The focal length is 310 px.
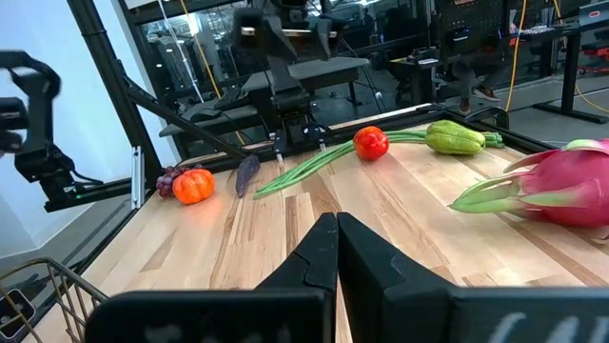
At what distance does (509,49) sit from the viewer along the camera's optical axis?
7.479 ft

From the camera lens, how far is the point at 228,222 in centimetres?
51.4

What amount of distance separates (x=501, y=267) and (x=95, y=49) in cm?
80.5

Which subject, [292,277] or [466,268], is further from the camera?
[466,268]

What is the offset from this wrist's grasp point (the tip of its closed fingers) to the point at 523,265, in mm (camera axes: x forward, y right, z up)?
(193, 201, -74)

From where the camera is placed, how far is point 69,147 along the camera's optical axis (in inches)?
107.47

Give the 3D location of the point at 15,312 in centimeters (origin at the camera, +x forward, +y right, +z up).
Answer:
(35.9, -34.7, -16.5)

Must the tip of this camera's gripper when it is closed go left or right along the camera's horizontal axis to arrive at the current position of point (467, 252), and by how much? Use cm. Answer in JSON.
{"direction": "right", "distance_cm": 16.1}

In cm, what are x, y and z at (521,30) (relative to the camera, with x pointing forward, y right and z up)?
(243.3, 169.1, 113.5)

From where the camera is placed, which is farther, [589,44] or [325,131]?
[589,44]

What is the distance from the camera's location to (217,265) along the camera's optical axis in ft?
1.353

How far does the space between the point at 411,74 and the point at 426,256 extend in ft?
8.701

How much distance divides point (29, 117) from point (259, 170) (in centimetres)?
54.2

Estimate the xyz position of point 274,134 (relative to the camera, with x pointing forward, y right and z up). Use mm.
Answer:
(842, -98, 101)

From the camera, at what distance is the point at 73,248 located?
8.542 feet

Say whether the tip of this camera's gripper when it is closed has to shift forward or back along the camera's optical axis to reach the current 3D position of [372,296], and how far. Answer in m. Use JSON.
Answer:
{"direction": "back", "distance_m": 0.044}

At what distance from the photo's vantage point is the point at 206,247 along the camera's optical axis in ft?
1.512

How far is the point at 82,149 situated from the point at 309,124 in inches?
116.29

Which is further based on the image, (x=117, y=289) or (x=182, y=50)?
(x=182, y=50)

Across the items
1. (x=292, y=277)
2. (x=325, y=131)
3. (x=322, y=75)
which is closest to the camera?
(x=292, y=277)

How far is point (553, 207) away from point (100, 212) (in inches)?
149.67

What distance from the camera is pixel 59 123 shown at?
2647 mm

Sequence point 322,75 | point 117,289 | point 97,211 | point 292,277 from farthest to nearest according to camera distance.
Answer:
point 97,211
point 322,75
point 117,289
point 292,277

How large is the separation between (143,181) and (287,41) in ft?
1.553

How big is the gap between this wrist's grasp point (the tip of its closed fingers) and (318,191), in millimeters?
439

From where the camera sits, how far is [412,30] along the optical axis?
3.597 meters

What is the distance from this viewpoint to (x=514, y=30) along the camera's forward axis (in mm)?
2321
